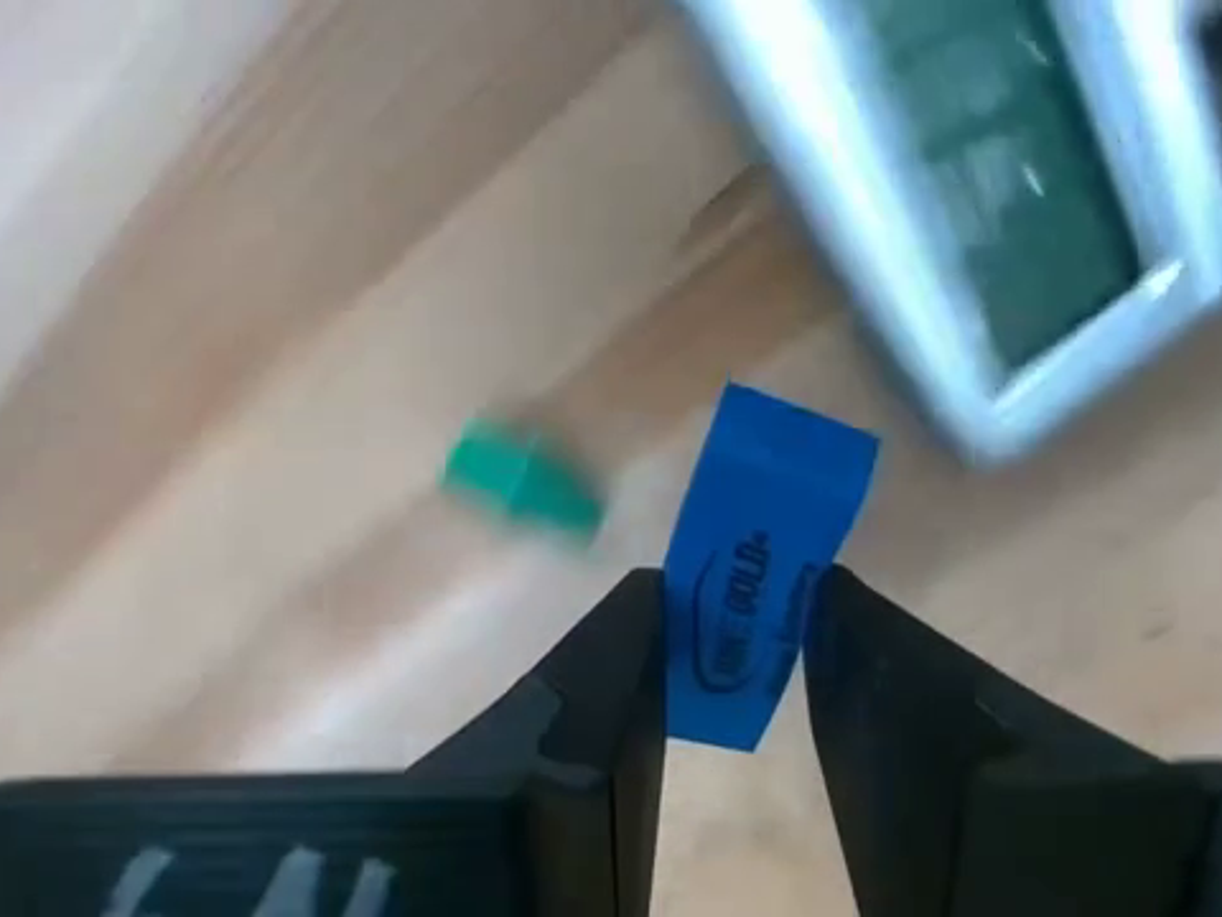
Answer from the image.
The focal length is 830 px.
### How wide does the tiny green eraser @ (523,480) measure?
That'd be about 14 millimeters.

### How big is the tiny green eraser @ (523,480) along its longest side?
Around 25 millimeters, longest side.

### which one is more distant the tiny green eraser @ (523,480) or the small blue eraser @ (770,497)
The tiny green eraser is the farther one.

